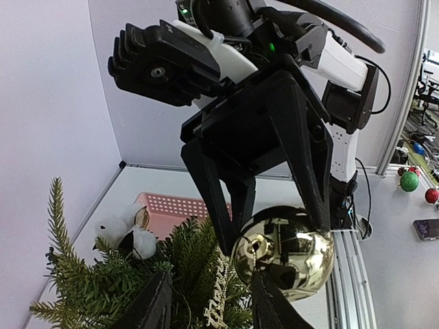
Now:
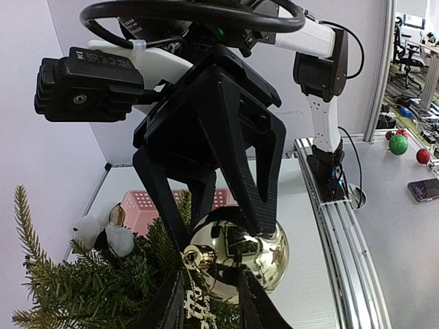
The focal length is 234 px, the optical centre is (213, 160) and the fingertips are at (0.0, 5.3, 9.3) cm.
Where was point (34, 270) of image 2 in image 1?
[64, 265]
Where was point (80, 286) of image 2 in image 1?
[108, 285]
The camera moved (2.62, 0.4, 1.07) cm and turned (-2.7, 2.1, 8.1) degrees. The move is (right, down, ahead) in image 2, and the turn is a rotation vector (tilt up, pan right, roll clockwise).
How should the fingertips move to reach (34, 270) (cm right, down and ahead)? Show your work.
Same point in image 1: (64, 265)
Lens distortion: too large to triangulate
Depth by eye: about 12.1 cm
Right of the camera: about -12.9 cm
Down from the camera: about 7.9 cm
From the fingertips = (right, down, depth) - fingertips = (-12.9, 7.9, 12.1) - (0.0, 5.3, 9.3) = (-12.9, 2.6, 2.8) cm
Would closing now pinch that exact spot? no
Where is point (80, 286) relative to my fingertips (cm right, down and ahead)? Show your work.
Same point in image 1: (108, 285)
Lens distortion: too large to triangulate
Depth by eye: about 13.1 cm
Right of the camera: about -9.4 cm
Down from the camera: about 9.0 cm
From the fingertips = (right, down, depth) - fingertips = (-9.4, 9.0, 13.1) - (0.0, 5.3, 9.3) = (-9.4, 3.7, 3.8) cm
Would closing now pinch that exact spot? no
